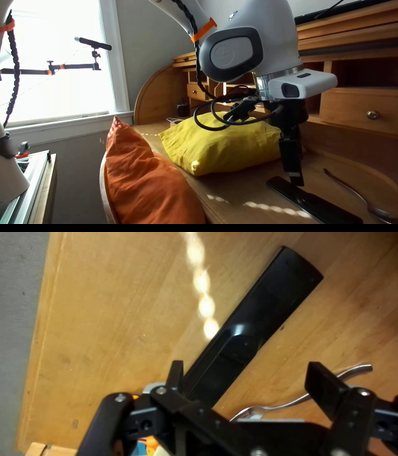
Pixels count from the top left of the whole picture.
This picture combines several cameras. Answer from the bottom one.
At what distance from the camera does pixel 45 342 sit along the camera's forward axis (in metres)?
0.232

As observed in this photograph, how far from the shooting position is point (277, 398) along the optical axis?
314mm

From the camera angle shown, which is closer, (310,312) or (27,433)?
(310,312)

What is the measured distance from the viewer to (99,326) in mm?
228

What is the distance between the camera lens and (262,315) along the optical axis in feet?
0.740

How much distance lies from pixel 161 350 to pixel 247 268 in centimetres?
12.3

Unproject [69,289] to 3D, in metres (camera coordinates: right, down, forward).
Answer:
(-0.117, -0.050, 0.205)

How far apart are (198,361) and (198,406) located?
0.518 feet

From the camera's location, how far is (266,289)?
212 mm

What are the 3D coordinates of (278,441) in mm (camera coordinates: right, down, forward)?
(29, 36, 85)

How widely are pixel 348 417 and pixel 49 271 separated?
23.7 cm

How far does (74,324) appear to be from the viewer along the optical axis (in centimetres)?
22.4

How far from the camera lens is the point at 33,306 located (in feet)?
3.193

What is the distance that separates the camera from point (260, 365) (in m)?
0.278

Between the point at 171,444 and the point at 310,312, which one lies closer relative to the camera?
the point at 171,444

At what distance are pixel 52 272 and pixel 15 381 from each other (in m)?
1.307

